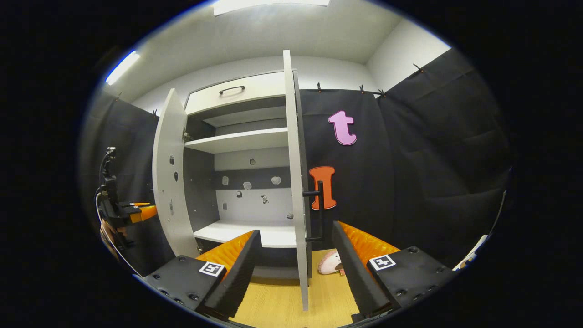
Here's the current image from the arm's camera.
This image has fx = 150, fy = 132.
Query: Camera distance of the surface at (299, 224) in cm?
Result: 20.7 cm
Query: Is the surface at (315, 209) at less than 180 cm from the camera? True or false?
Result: True
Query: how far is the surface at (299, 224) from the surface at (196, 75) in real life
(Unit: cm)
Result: 243.1 cm
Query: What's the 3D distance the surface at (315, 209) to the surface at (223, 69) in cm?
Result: 215.4 cm
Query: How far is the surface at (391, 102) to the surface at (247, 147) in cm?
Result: 113.9 cm
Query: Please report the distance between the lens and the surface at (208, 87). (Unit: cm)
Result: 49.4 cm
